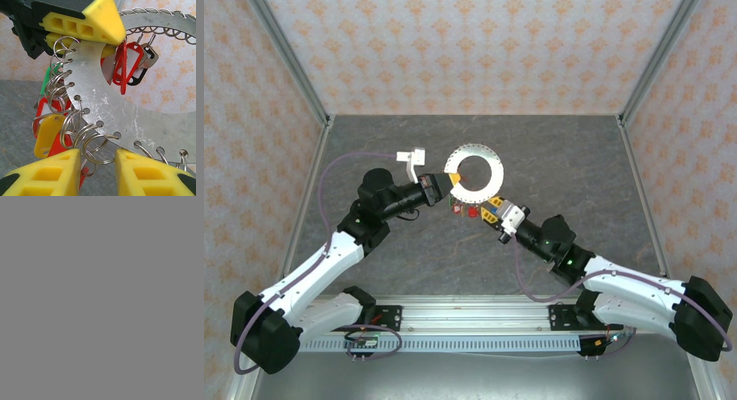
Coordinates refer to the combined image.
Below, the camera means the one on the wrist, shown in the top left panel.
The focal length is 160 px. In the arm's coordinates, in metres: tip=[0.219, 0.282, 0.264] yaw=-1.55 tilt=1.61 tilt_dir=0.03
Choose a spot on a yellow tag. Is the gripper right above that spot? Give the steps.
Yellow tag: pixel (48, 136)
Where the gripper would land: (98, 156)
Error right in the image ≈ -0.032 m
Error up in the image ≈ 0.037 m
Image right, in the arm's axes = (cos(yaw), sin(yaw)) = (cos(-1.55), sin(-1.55)) = (0.021, -1.000)
Image up, in the arm's axes = (-sin(yaw), cos(yaw)) = (1.000, 0.021)
Move = error right × image right + error up × image up = -0.032 × (0.021, -1.000) + 0.037 × (1.000, 0.021) = (0.036, 0.033) m
Target = tip + move = (0.219, 0.282) + (0.036, 0.033) = (0.255, 0.315) m
Length of the move = √(0.036² + 0.033²) = 0.049 m
Lined up (within 0.02 m)? 0.049 ≥ 0.02, so no
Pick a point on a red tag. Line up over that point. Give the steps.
Red tag: pixel (124, 66)
Where the gripper would land: (98, 156)
Error right in the image ≈ 0.008 m
Error up in the image ≈ 0.068 m
Image right, in the arm's axes = (cos(yaw), sin(yaw)) = (cos(-1.55), sin(-1.55)) = (0.021, -1.000)
Image up, in the arm's axes = (-sin(yaw), cos(yaw)) = (1.000, 0.021)
Move = error right × image right + error up × image up = 0.008 × (0.021, -1.000) + 0.068 × (1.000, 0.021) = (0.068, -0.007) m
Target = tip + move = (0.219, 0.282) + (0.068, -0.007) = (0.287, 0.275) m
Length of the move = √(0.068² + (-0.007)²) = 0.068 m
Lined up already (within 0.02 m)? 0.068 ≥ 0.02, so no
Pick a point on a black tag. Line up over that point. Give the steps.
Black tag: pixel (140, 78)
Where the gripper would land: (98, 156)
Error right in the image ≈ 0.039 m
Error up in the image ≈ 0.103 m
Image right, in the arm's axes = (cos(yaw), sin(yaw)) = (cos(-1.55), sin(-1.55)) = (0.021, -1.000)
Image up, in the arm's axes = (-sin(yaw), cos(yaw)) = (1.000, 0.021)
Move = error right × image right + error up × image up = 0.039 × (0.021, -1.000) + 0.103 × (1.000, 0.021) = (0.104, -0.037) m
Target = tip + move = (0.219, 0.282) + (0.104, -0.037) = (0.323, 0.245) m
Length of the move = √(0.104² + (-0.037)²) = 0.110 m
Lined up already (within 0.02 m)? 0.110 ≥ 0.02, so no
